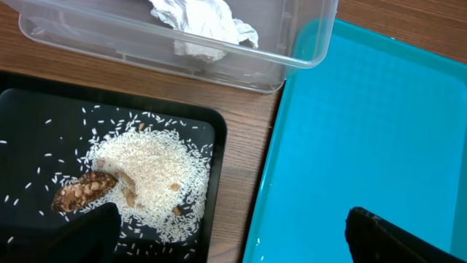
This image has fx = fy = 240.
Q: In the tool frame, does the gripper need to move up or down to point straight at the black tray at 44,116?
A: Down
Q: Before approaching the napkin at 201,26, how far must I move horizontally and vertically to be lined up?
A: Left by 1.5 inches; up by 2.4 inches
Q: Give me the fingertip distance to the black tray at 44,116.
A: 11.0 inches
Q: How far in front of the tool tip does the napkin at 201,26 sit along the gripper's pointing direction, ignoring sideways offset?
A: 8.7 inches
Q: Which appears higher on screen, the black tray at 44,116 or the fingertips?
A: The black tray at 44,116
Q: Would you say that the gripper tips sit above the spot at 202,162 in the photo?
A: No
